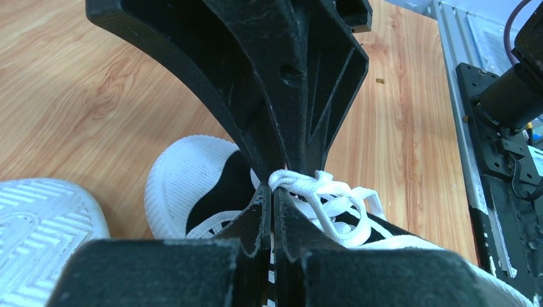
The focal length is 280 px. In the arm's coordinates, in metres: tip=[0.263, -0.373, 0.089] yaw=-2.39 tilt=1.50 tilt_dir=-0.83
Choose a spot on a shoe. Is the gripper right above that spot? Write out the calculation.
Shoe: at (51, 217)
Where the gripper would land: (273, 188)
Offset right in the image ≈ -0.121 m
Offset up in the image ≈ -0.012 m
Image right, in the arm's axes = (cos(yaw), sin(yaw)) = (cos(-2.39), sin(-2.39)) = (-0.731, -0.683)
Image up, in the arm's axes = (-sin(yaw), cos(yaw)) = (0.683, -0.731)
Move = offset right × image right + offset up × image up = -0.121 × (-0.731, -0.683) + (-0.012) × (0.683, -0.731) = (0.080, 0.091) m
New position = tip + move = (0.263, -0.373) + (0.080, 0.091) = (0.343, -0.282) m
Distance to move = √(0.080² + 0.091²) = 0.121 m
Lined up (within 0.02 m)? 0.121 ≥ 0.02, so no
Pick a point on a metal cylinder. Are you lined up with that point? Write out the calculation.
Metal cylinder: at (511, 98)
Where the gripper would land: (273, 188)
Offset right in the image ≈ 0.285 m
Offset up in the image ≈ 0.167 m
Image right, in the arm's axes = (cos(yaw), sin(yaw)) = (cos(-2.39), sin(-2.39)) = (-0.731, -0.683)
Image up, in the arm's axes = (-sin(yaw), cos(yaw)) = (0.683, -0.731)
Move = offset right × image right + offset up × image up = 0.285 × (-0.731, -0.683) + 0.167 × (0.683, -0.731) = (-0.094, -0.317) m
New position = tip + move = (0.263, -0.373) + (-0.094, -0.317) = (0.169, -0.690) m
Distance to move = √((-0.094)² + (-0.317)²) = 0.331 m
Lined up (within 0.02 m)? 0.331 ≥ 0.02, so no
